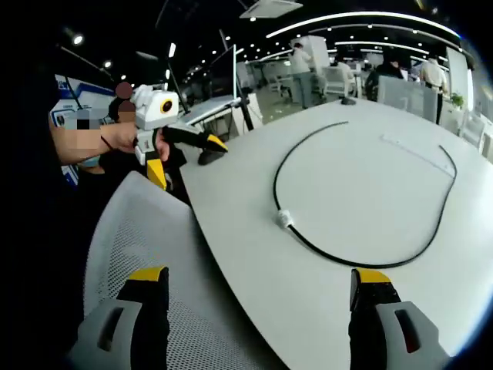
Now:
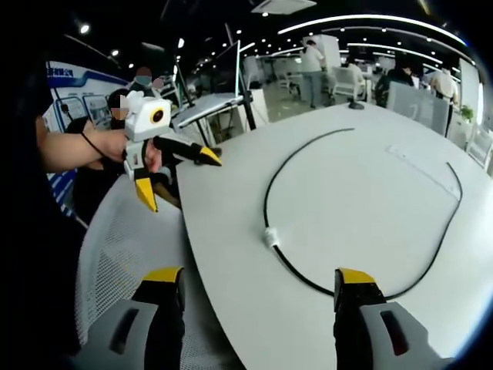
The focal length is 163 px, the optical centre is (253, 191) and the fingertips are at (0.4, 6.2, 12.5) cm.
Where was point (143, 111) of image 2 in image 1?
[153, 102]
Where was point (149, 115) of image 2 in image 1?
[159, 105]
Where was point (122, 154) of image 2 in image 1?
[132, 143]
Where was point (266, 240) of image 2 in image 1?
[280, 221]
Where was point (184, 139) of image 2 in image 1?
[192, 129]
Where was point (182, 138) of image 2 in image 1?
[190, 128]
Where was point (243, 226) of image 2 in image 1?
[255, 211]
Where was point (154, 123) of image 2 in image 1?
[163, 113]
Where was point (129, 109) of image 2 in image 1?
[137, 104]
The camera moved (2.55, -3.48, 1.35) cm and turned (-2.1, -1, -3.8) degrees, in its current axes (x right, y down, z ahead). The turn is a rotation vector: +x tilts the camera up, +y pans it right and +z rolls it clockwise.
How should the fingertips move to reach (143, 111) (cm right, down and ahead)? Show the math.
Match in image 1: (153, 102)
Lens distortion: too large to triangulate
Depth by eye ~ 17.3 cm
Right of the camera ~ -15.8 cm
Down from the camera ~ -11.5 cm
From the fingertips = (right, down, depth) - fingertips = (-15.8, -11.5, 17.3) - (0.4, 6.2, 12.5) = (-16.2, -17.7, 4.8) cm
Between the fingers? no
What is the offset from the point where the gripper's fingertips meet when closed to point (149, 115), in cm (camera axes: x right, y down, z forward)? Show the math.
Match in image 1: (159, 105)
Lens distortion: too large to triangulate
Depth by eye ~ 18.6 cm
Right of the camera ~ -15.4 cm
Down from the camera ~ -11.4 cm
From the fingertips = (right, down, depth) - fingertips = (-15.4, -11.4, 18.6) - (0.4, 6.2, 12.5) = (-15.8, -17.6, 6.1) cm
Between the fingers? no
